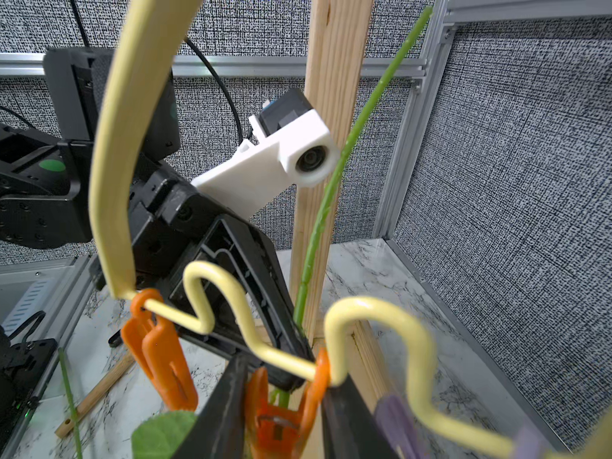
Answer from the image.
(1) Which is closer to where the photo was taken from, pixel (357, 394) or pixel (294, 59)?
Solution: Pixel (357, 394)
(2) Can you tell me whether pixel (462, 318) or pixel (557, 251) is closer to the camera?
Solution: Pixel (557, 251)
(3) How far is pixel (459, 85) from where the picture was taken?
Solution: 528mm
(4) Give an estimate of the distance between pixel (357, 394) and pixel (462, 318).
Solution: 582mm
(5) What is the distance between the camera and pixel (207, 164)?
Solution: 556mm
